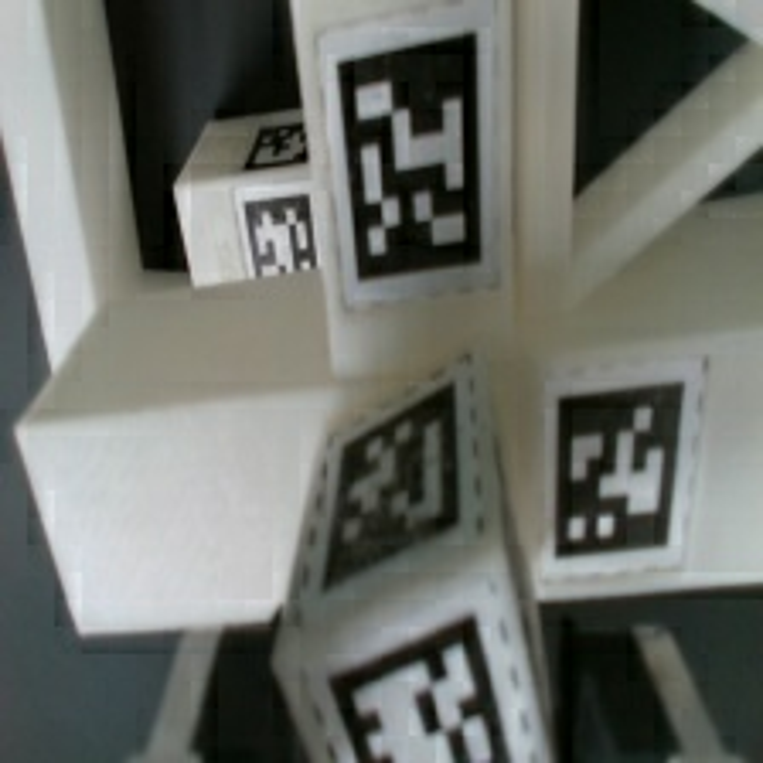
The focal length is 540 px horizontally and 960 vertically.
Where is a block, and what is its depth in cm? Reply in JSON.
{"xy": [403, 638], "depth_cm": 7.1}
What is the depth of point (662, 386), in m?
0.092
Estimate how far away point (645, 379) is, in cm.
9.2
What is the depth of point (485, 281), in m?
0.089
